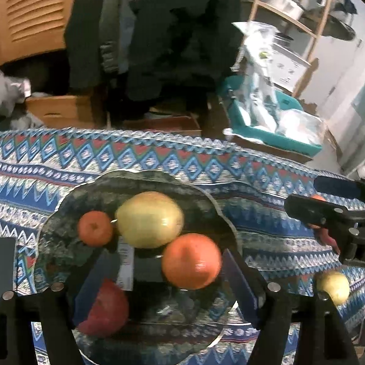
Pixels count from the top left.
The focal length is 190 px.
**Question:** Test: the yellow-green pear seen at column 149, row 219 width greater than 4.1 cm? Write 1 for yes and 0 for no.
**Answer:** 1

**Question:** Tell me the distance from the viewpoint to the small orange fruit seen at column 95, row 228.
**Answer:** Approximately 0.21 m.

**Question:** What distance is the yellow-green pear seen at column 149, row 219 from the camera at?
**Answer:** 0.20 m.

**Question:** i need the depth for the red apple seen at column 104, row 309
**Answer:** The red apple seen at column 104, row 309 sits about 0.15 m away.

